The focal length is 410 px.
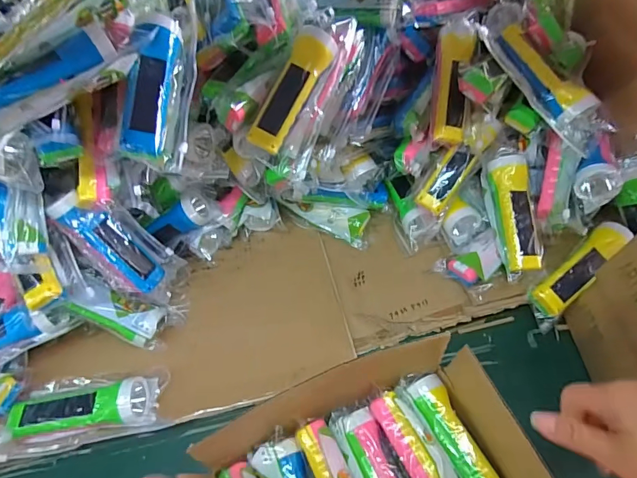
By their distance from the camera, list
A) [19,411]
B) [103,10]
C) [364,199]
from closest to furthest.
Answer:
1. [103,10]
2. [19,411]
3. [364,199]

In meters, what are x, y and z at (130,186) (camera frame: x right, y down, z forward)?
(-0.217, -0.060, 0.471)

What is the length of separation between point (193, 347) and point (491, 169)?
504 millimetres

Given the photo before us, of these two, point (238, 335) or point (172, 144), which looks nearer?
point (172, 144)

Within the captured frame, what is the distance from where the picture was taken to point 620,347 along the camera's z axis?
49.3 cm

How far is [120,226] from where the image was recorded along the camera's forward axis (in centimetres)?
54.5

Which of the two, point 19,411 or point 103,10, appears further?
point 19,411

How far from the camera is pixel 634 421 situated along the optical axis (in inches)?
10.73

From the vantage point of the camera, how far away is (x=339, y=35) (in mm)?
530

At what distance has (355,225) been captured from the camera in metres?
0.671

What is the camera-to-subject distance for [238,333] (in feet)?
1.980

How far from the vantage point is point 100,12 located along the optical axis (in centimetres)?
44.9

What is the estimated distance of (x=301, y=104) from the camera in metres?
0.524

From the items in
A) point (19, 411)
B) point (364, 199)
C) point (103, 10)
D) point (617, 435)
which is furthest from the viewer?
point (364, 199)

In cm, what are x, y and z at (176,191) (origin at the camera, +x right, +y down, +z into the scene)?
(-21.6, -7.3, 62.6)

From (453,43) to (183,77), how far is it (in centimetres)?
38.2

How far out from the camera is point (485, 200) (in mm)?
625

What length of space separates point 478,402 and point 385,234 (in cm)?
30.8

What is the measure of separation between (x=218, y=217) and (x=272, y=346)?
0.218 meters

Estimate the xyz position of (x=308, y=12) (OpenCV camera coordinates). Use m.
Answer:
(-0.013, -0.291, 0.525)

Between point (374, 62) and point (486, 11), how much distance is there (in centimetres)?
22.1

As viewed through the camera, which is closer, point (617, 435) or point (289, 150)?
point (617, 435)

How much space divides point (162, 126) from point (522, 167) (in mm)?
482
